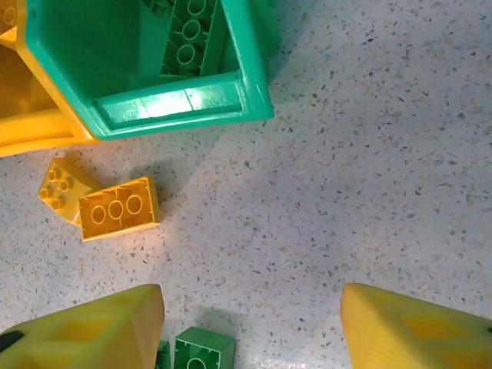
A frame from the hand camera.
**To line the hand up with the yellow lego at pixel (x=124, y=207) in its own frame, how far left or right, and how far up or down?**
Move 8.5 cm left and 3.0 cm down.

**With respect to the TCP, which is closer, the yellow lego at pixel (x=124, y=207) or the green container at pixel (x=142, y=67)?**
The yellow lego.

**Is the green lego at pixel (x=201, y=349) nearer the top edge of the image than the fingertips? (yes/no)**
No.

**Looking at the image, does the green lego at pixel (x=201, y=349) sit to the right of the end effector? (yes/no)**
no

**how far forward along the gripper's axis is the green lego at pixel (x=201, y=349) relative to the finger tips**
5.3 cm along the approach axis.

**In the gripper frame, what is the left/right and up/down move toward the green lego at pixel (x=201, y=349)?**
Shift 3.0 cm left and 9.9 cm down.

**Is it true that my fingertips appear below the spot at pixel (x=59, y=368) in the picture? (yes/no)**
No.

